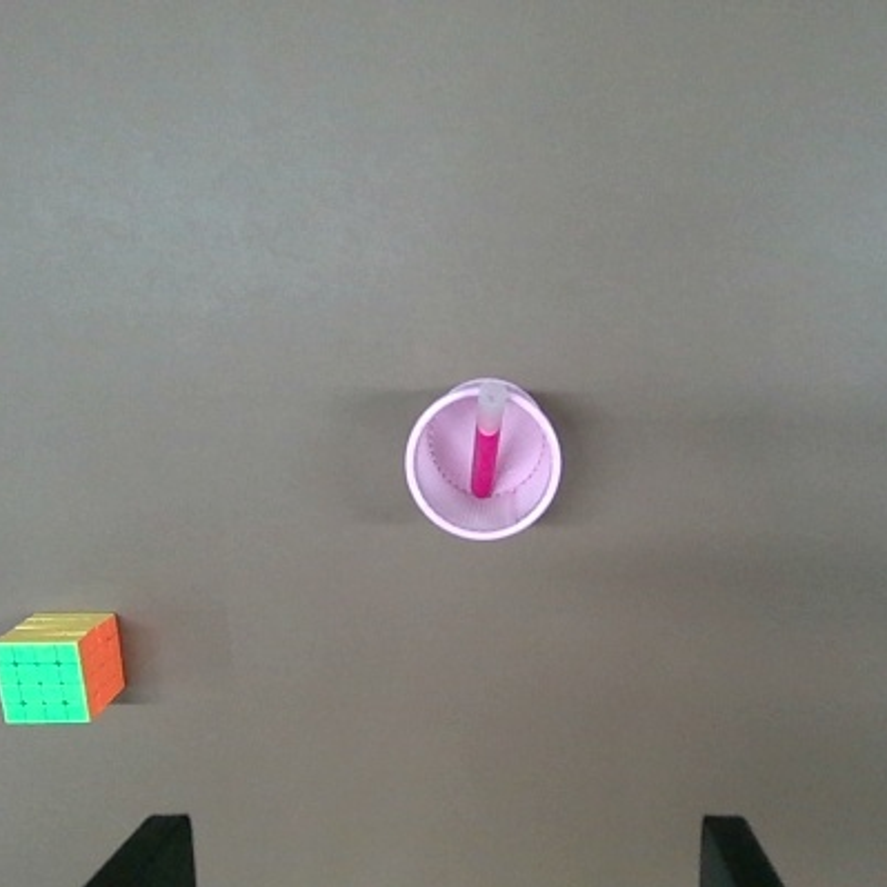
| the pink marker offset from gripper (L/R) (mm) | right: 4 |
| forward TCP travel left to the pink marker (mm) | 332 |
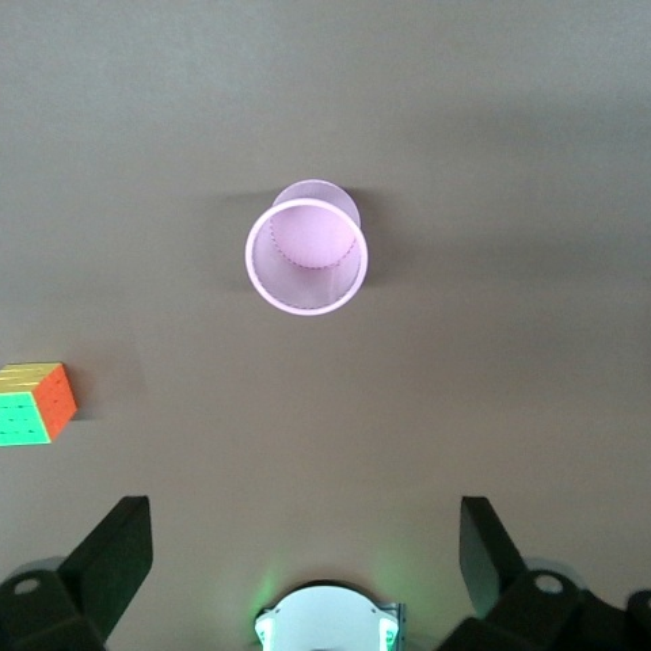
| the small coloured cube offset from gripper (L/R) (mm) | left: 286 |
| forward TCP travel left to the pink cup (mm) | 325 |
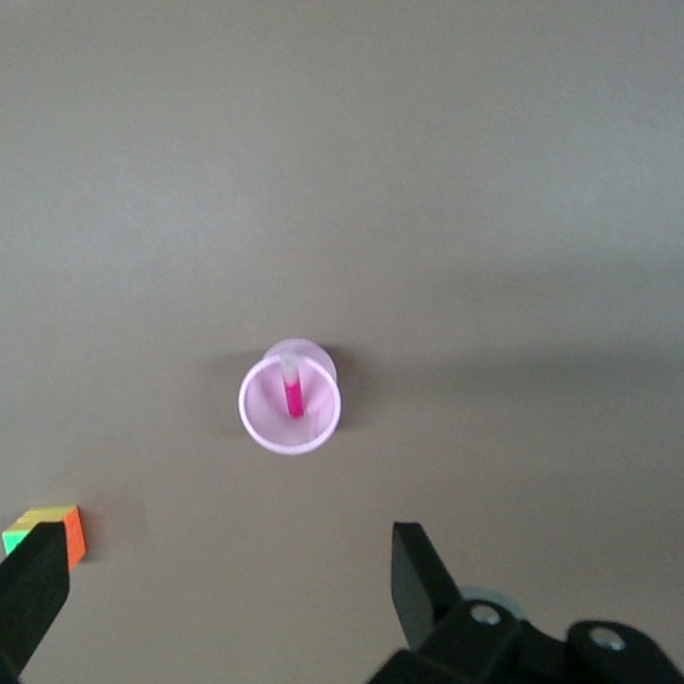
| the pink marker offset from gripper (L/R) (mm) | right: 29 |
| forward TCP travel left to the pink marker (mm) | 314 |
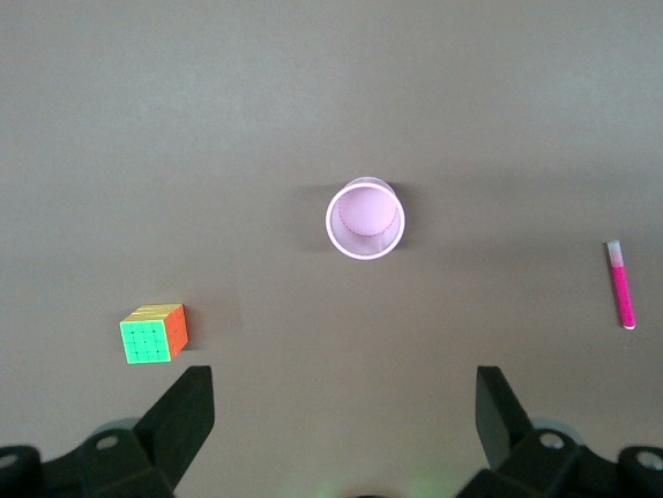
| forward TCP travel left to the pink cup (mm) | 441 |
